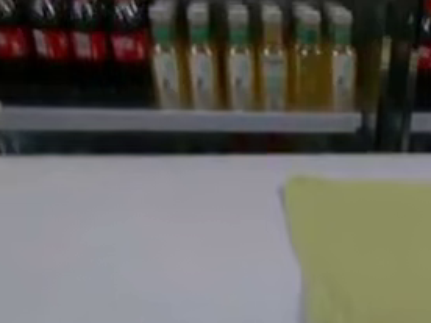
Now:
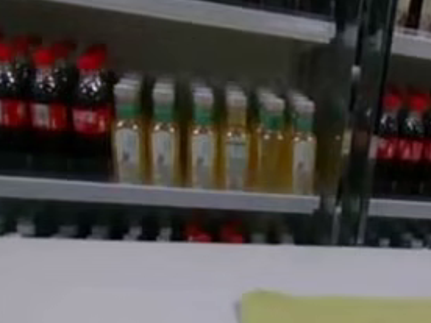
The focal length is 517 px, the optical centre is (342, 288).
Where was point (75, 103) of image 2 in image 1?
[113, 30]
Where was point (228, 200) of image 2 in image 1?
[269, 122]
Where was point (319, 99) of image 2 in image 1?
[357, 8]
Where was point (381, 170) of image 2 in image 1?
[425, 83]
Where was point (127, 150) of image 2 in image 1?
[167, 76]
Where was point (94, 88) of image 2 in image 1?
[130, 13]
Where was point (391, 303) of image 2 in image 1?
[418, 204]
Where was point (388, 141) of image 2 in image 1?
out of view
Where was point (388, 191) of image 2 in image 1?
out of view
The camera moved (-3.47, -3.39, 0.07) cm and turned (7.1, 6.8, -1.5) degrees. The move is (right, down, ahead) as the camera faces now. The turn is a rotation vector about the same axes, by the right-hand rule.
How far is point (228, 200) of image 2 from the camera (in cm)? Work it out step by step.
In image 1: (269, 122)
Lens distortion: small
Without the rotation = (269, 122) rotated by (-7.1, -6.8, 1.5) degrees = (212, 185)
Disparity in x = 212 − 228 = -16 px
Pixels from centre = 212 − 342 = -130 px
Depth = (focal length × move right − pixels from centre × move ahead) / disparity = (517 × (-3.47) − (-130) × 0.07) / (-16) = (-1793.99 − (-9.1)) / (-16) = -1784.89 / (-16) = 111.6 cm
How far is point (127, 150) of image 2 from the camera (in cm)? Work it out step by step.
In image 1: (167, 76)
Lens distortion: small
Without the rotation = (167, 76) rotated by (-7.1, -6.8, 1.5) degrees = (110, 134)
Disparity in x = 110 − 127 = -17 px
Pixels from centre = 110 − 342 = -232 px
Depth = (focal length × move right − pixels from centre × move ahead) / disparity = (517 × (-3.47) − (-232) × 0.07) / (-17) = (-1793.99 − (-16.24)) / (-17) = -1777.75 / (-17) = 104.6 cm
